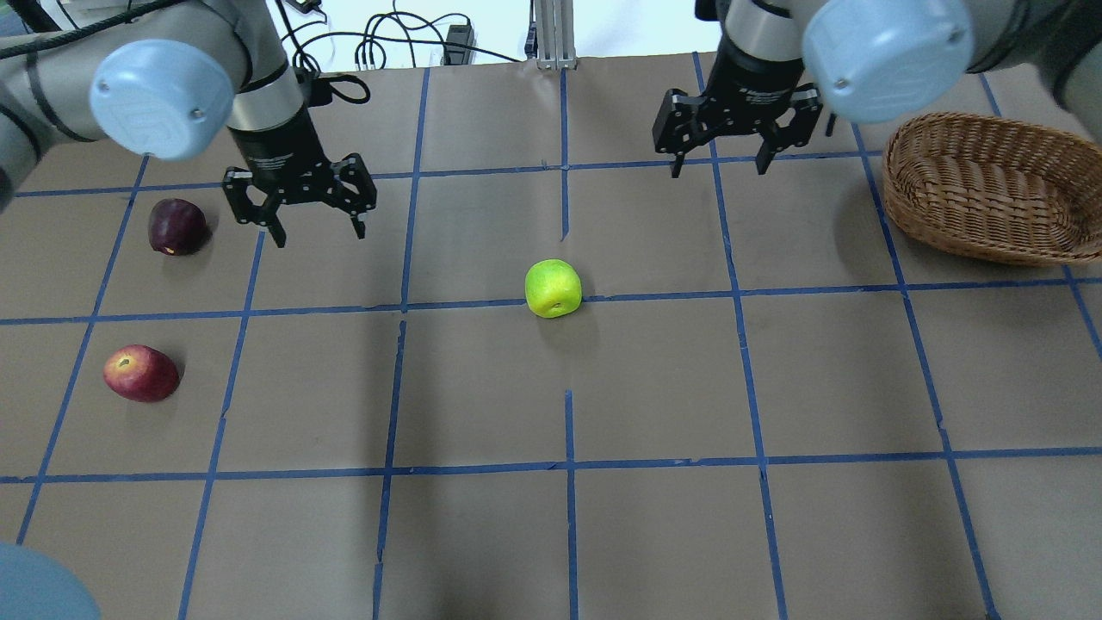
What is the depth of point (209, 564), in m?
0.759
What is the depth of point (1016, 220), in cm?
87.5
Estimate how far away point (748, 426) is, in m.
0.795
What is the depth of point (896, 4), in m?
0.310
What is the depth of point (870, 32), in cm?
31.3
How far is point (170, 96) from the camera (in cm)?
38.9
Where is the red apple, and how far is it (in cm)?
(136, 372), 80.2 cm
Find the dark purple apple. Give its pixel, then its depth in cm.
(176, 226), 90.4 cm
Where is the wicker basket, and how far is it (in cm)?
(1002, 190), 90.1 cm
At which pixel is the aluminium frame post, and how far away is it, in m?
(554, 18), 0.967 m
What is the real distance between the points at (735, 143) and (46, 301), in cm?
112.0
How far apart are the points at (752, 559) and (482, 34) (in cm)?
107.0
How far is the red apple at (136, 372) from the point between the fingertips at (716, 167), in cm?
78.4
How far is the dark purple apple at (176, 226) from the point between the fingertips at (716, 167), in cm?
78.7
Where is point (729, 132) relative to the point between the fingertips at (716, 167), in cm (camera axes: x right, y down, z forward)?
-0.6, -1.8, -6.8
